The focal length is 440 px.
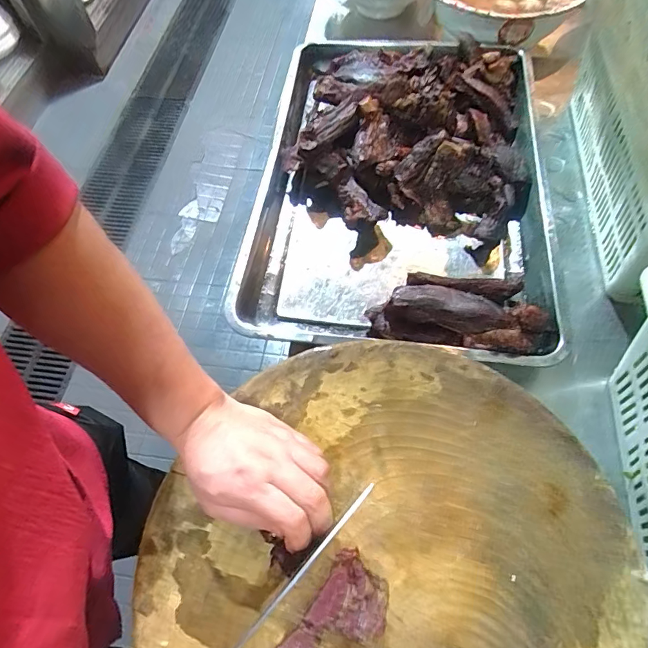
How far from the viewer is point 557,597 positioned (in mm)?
354

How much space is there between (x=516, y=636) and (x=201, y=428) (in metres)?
0.30

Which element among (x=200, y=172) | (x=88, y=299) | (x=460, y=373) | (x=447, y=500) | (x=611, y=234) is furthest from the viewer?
(x=200, y=172)

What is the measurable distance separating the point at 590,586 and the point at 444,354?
22.2 centimetres

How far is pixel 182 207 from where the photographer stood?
5.805 feet

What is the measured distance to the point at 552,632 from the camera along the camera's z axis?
34.3 cm

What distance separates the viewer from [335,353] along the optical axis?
456 mm

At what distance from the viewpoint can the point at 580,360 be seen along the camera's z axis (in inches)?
22.80

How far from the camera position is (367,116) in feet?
2.18

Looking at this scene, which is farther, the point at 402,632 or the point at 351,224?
the point at 351,224

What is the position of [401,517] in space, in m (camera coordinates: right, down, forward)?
(0.069, 0.171, 0.392)

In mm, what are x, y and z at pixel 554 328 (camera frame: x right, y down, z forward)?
(267, 5, 514)

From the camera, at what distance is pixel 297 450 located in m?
0.36

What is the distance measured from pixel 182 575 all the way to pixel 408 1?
1.11m

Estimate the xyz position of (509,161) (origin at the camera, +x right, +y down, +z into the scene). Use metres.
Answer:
(0.268, -0.236, 0.642)

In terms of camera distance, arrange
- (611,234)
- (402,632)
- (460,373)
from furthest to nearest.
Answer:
1. (611,234)
2. (460,373)
3. (402,632)

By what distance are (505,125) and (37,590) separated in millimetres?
813

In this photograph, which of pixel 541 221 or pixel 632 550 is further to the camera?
pixel 541 221

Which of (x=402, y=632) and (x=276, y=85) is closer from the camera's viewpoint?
(x=402, y=632)

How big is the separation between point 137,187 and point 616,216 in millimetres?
1937

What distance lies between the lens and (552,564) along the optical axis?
36.5cm

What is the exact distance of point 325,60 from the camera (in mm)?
803

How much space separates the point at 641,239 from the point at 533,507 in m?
0.33
